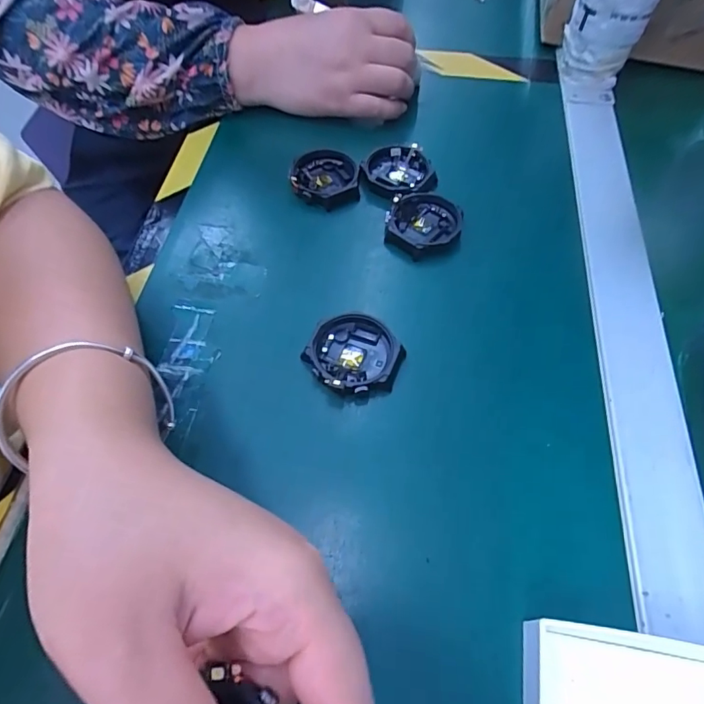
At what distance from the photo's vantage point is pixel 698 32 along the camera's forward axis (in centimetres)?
41.2

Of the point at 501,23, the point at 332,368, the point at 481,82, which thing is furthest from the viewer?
the point at 501,23

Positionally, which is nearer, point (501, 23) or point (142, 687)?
point (142, 687)

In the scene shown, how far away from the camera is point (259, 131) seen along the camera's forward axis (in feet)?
1.32

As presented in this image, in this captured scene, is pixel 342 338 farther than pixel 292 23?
No

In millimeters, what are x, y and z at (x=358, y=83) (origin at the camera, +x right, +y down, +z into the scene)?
(5, -204, 364)

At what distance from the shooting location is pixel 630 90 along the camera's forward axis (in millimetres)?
457

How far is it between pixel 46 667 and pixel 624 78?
1.968 ft

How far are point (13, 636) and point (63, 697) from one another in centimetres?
3.5

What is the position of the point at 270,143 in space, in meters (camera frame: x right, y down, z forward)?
(-0.069, -0.177, 0.406)

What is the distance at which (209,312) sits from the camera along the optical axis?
295mm

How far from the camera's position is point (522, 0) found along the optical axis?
0.55 m

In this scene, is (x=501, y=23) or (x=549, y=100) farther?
(x=501, y=23)

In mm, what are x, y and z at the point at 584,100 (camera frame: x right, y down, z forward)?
(199, -215, 406)

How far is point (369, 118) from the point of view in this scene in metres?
0.39

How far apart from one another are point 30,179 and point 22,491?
6.33 inches

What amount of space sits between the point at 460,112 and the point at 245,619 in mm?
451

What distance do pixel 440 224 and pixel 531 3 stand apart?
420 millimetres

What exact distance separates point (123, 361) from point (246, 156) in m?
0.28

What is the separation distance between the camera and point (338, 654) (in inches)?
5.20

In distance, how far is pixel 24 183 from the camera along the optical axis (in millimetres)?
250

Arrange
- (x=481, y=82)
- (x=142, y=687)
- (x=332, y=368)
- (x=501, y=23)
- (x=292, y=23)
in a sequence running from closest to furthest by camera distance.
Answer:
(x=142, y=687) → (x=332, y=368) → (x=292, y=23) → (x=481, y=82) → (x=501, y=23)

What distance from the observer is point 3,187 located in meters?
0.24
